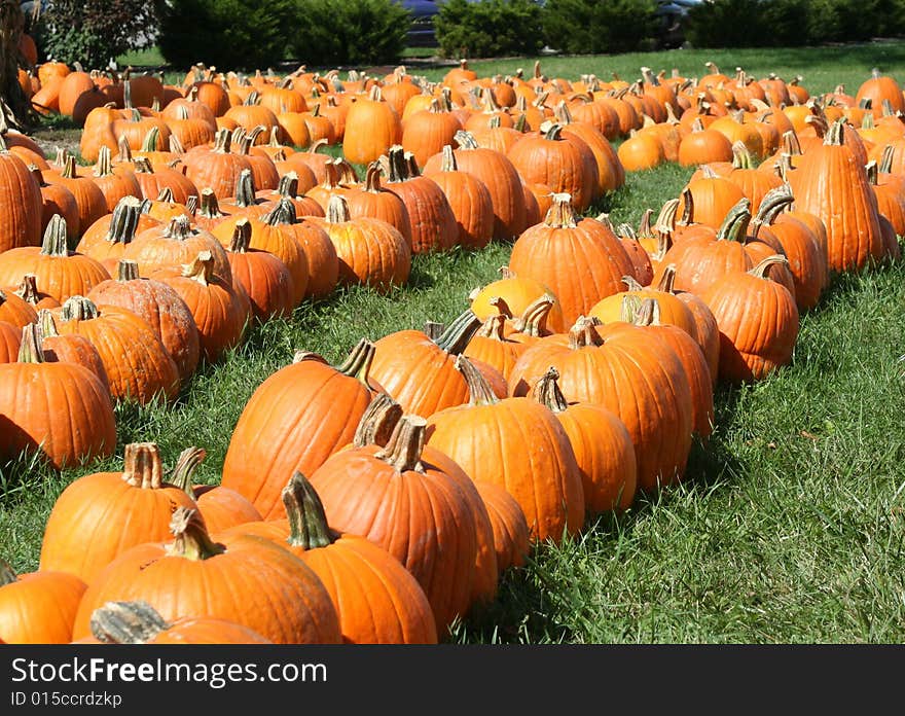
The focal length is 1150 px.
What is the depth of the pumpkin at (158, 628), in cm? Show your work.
Endpoints: (77, 642), (271, 642)
Real size ~ 33.8 cm
Size in the image = 271 - 77 = 194 px
Depth = focal length * real size / size in the image = 1150 * 33.8 / 194 = 200.4 cm
